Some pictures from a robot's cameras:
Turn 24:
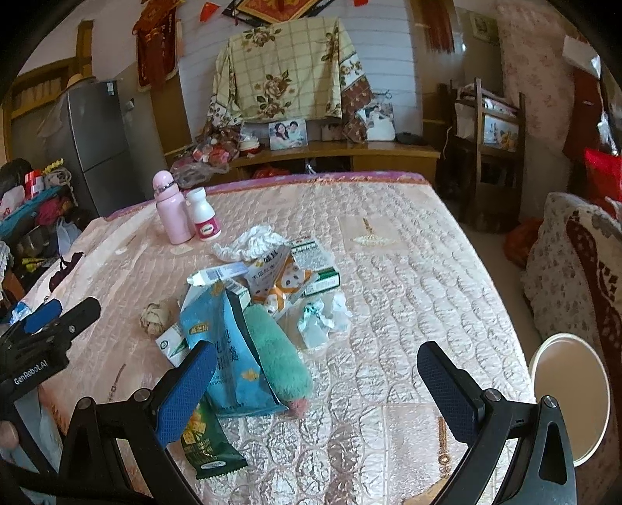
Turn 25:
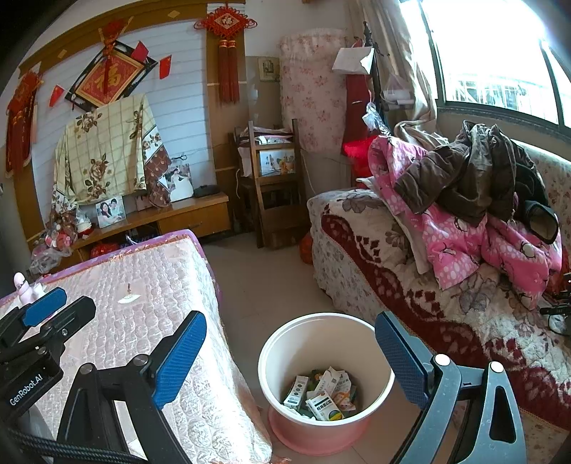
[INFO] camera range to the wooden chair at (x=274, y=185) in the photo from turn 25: 149.5 cm
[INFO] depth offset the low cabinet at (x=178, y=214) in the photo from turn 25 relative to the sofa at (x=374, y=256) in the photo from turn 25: 78.2 cm
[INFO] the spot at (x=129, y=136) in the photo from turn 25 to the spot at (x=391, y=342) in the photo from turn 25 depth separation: 104.7 cm
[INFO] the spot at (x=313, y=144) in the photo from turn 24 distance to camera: 141.4 cm
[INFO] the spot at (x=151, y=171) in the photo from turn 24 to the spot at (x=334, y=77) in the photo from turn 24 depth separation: 65.2 cm
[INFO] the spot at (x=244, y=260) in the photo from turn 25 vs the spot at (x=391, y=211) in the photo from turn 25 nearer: the spot at (x=391, y=211) in the photo from turn 25
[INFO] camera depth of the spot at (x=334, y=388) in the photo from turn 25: 48.0 cm
